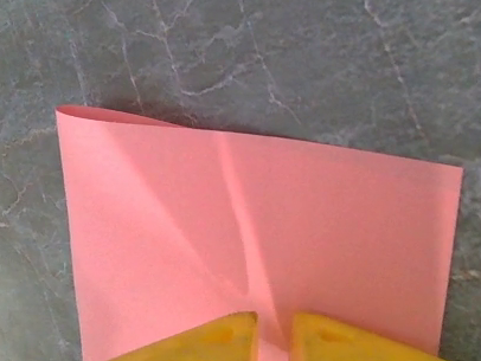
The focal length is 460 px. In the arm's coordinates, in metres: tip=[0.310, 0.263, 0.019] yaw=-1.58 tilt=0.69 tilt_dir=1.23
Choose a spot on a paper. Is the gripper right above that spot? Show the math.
Paper: pixel (199, 225)
Where the gripper would land: (282, 331)
Error right in the picture ≈ -0.021 m
Error up in the picture ≈ 0.019 m
Picture right, in the arm's axes = (cos(yaw), sin(yaw)) = (cos(-1.58), sin(-1.58)) = (-0.009, -1.000)
Picture up, in the arm's axes = (-sin(yaw), cos(yaw)) = (1.000, -0.009)
Move = error right × picture right + error up × picture up = -0.021 × (-0.009, -1.000) + 0.019 × (1.000, -0.009) = (0.019, 0.021) m
Target = tip + move = (0.310, 0.263) + (0.019, 0.021) = (0.329, 0.284) m
Distance to move = √(0.019² + 0.021²) = 0.028 m
Lined up (within 0.02 m)? 0.028 ≥ 0.02, so no
